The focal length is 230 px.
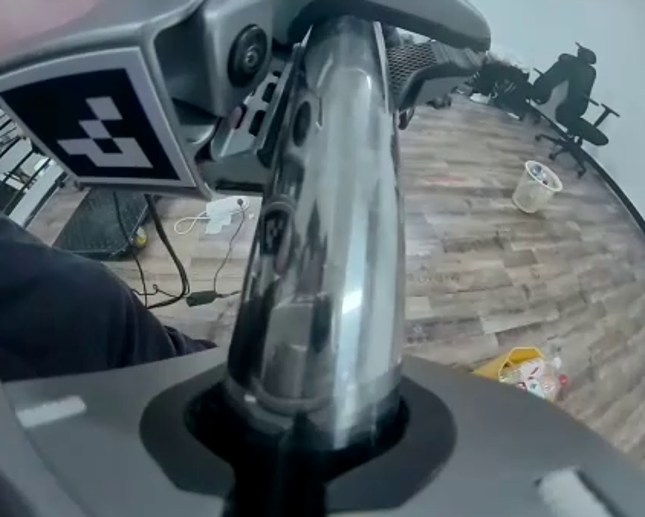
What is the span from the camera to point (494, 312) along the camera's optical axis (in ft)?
3.014

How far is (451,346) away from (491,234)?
70.5 cm

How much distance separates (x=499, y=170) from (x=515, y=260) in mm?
878

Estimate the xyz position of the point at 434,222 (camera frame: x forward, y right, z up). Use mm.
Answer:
(1183, 609, 183)

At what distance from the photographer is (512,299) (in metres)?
0.949

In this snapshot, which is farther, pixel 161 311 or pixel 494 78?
pixel 494 78

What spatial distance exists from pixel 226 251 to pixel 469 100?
3.423 meters

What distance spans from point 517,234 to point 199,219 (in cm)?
181.3

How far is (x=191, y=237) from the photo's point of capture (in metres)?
1.060

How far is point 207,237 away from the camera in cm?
106.5

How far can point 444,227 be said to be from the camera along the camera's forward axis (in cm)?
116.8

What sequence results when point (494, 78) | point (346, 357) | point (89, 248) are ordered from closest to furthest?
point (346, 357) → point (89, 248) → point (494, 78)

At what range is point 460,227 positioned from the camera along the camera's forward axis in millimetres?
1171

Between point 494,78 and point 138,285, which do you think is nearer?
point 138,285

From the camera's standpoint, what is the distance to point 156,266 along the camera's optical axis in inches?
37.70

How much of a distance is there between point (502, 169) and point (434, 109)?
1.067 meters

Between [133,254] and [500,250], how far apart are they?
193.0cm

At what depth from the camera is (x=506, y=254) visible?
108.1 cm

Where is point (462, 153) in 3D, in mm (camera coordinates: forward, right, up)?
(1580, 1126, 796)

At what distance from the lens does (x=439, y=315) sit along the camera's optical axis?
3.005ft

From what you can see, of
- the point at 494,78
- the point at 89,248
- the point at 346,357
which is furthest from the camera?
the point at 494,78

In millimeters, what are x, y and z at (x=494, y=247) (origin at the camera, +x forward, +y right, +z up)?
(1105, 927, 39)

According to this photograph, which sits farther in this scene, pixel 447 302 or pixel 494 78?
pixel 494 78
